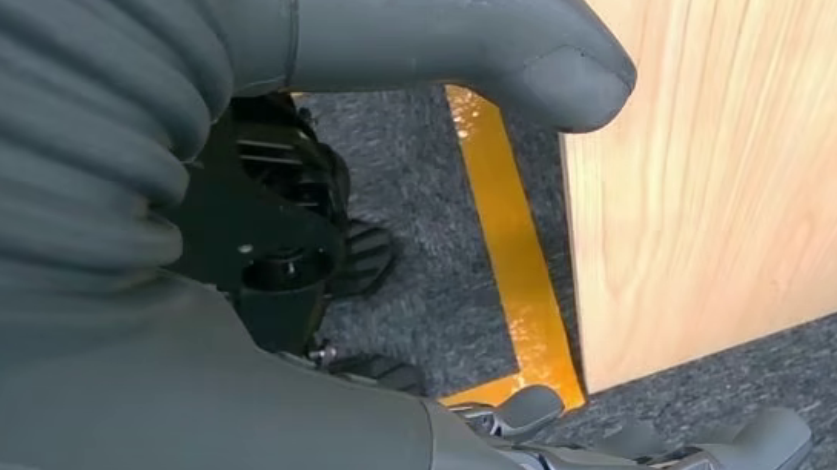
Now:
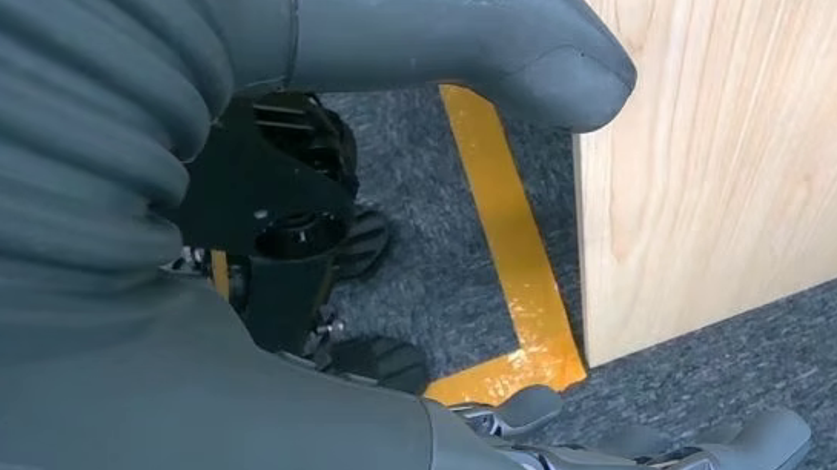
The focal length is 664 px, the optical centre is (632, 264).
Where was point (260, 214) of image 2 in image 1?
[245, 248]
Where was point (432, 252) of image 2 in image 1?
[435, 271]
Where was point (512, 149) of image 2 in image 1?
[519, 169]
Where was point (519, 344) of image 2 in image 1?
[518, 368]
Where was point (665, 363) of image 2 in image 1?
[665, 391]
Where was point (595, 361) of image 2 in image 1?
[593, 387]
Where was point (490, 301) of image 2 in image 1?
[491, 323]
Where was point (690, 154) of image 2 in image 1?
[685, 193]
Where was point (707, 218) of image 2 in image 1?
[705, 254]
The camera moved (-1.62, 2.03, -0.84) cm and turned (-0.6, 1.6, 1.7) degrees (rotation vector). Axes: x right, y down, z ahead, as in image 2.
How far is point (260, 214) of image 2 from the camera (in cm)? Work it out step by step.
Same point in image 1: (245, 248)
Lens distortion: small
With the camera's turn undone = (245, 248) rotated by (0.6, -1.6, -1.7) degrees = (219, 253)
Disparity in x = 219 - 260 = -41 px
Pixels from centre = 219 - 632 = -413 px
Depth = (focal length · move right - pixels from centre · move ahead) / disparity = (664 · (-1.62) - (-413) · (-0.84)) / (-41) = (-1075.68 - 346.92) / (-41) = -1422.6 / (-41) = 34.7 cm
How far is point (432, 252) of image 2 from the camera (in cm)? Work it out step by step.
Same point in image 1: (435, 271)
Lens distortion: small
With the camera's turn undone = (435, 271) rotated by (0.6, -1.6, -1.7) degrees = (415, 270)
Disparity in y = 270 - 252 = 18 px
Pixels from centre = 270 - 264 = 6 px
Depth = (focal length · move down - pixels from centre · move ahead) / disparity = (664 · 2.03 - 6 · (-0.84)) / 18 = (1347.92 - (-5.04)) / 18 = 1352.96 / 18 = 75.2 cm
